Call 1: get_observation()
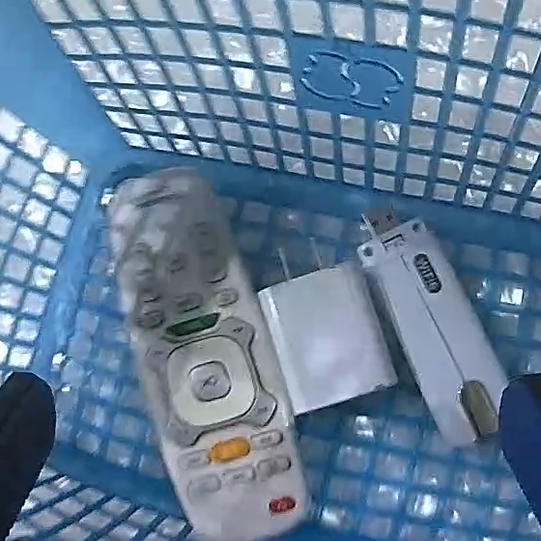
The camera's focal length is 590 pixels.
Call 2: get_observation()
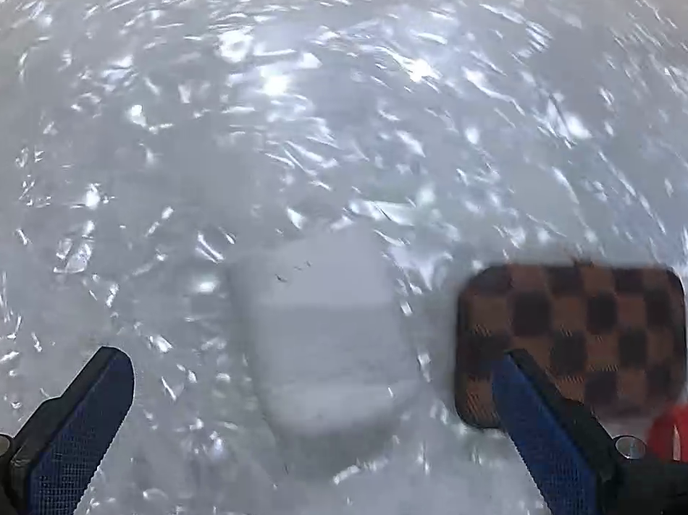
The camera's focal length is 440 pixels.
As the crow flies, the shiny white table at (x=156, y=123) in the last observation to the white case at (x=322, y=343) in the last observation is 123 millimeters.
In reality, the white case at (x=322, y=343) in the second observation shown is 51 millimeters wide.
